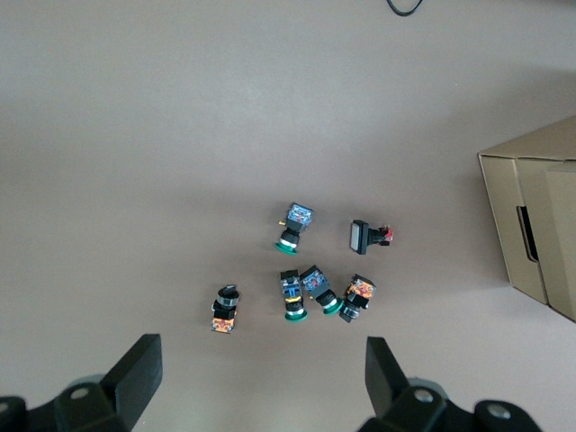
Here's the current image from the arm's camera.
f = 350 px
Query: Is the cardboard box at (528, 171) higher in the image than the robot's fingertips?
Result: Yes.
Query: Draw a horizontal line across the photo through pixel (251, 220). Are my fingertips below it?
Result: Yes.
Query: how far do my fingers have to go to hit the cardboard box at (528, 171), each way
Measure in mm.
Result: 324 millimetres right, 86 millimetres up and 294 millimetres forward.
